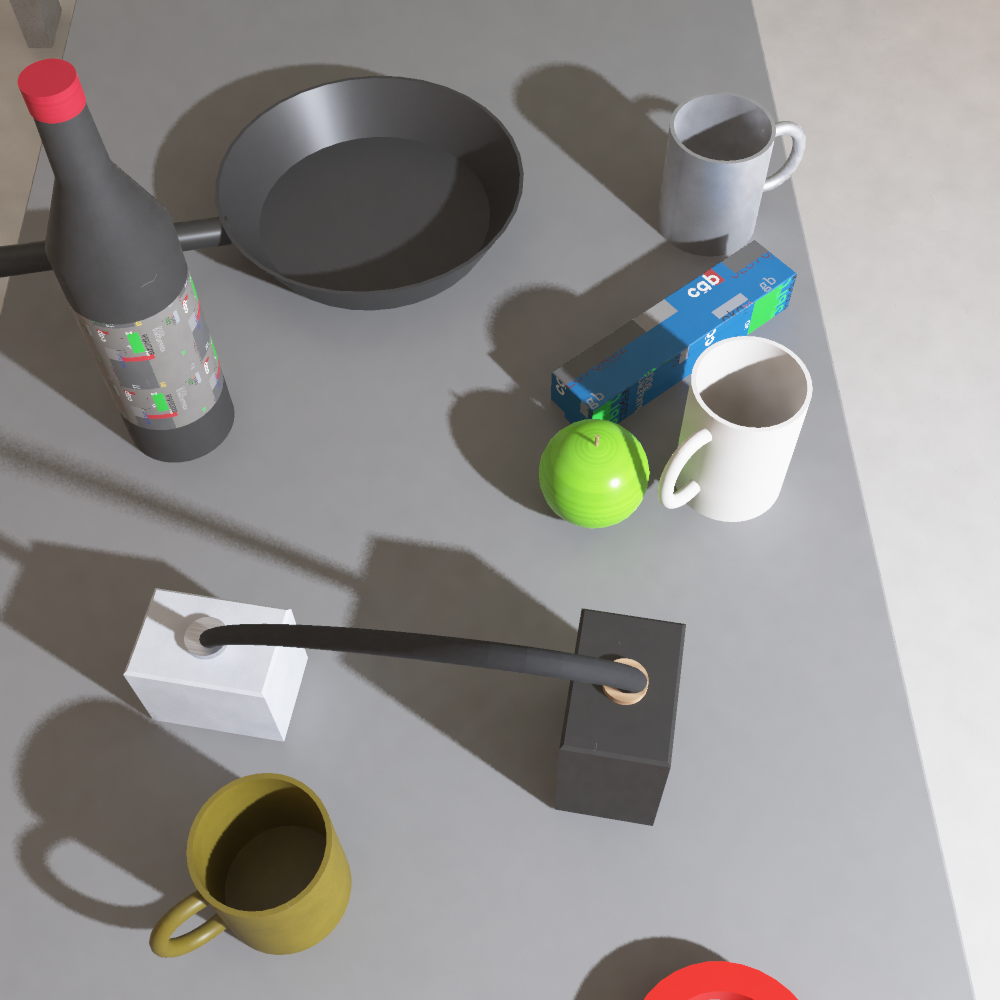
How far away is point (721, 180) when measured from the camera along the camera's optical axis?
0.900 metres

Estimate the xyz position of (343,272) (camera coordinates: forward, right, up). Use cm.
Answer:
(95.8, -12.2, 17.8)

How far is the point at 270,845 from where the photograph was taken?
2.362ft

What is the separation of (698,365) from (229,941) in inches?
17.45

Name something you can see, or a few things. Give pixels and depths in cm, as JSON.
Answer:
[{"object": "bottle", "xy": [126, 280], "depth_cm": 71.4}]

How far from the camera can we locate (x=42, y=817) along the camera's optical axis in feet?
2.410

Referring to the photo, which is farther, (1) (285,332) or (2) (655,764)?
(1) (285,332)

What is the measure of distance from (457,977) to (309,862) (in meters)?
0.108

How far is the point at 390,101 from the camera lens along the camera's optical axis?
1025mm

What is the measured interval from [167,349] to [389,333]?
203mm

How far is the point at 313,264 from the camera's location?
96.3cm

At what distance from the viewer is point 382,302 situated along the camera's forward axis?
0.920 metres

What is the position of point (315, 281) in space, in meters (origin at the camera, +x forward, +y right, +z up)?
(0.954, -0.143, 0.170)

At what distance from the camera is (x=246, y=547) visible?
2.730ft

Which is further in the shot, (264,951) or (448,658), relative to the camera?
(264,951)

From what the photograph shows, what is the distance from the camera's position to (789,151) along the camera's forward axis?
2014mm

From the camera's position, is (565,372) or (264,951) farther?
(565,372)

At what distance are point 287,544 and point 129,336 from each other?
0.572 feet
